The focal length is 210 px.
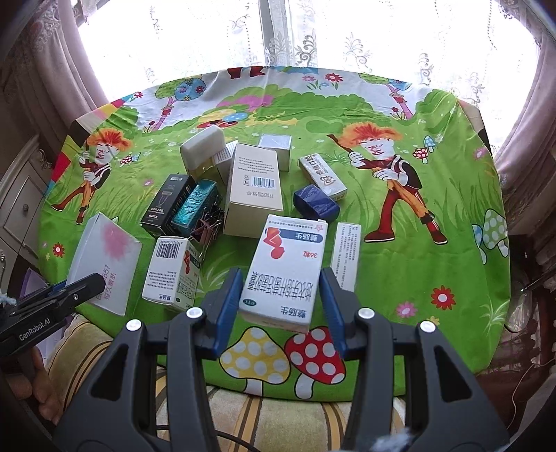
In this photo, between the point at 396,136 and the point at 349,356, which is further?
the point at 396,136

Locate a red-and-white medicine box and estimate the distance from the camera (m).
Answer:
[286,269], 0.117 m

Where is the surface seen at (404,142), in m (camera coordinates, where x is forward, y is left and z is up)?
(0.330, -0.227, 0.136)

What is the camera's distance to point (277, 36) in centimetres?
42.1

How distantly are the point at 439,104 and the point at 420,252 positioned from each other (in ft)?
0.995

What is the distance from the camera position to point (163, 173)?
325mm

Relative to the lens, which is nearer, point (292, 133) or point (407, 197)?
point (407, 197)

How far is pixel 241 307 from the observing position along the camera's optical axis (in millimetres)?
106

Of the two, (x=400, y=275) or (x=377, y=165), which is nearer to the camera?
(x=400, y=275)

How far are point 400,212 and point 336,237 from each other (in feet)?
0.380

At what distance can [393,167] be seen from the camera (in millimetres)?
291

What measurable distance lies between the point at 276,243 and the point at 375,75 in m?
0.573

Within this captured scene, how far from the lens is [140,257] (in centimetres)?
23.1

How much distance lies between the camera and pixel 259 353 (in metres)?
0.165

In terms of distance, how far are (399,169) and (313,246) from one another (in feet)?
0.818

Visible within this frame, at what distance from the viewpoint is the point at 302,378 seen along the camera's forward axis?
0.487ft

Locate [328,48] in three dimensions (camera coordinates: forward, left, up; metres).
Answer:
(0.430, -0.125, 0.444)

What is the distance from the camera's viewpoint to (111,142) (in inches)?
15.13
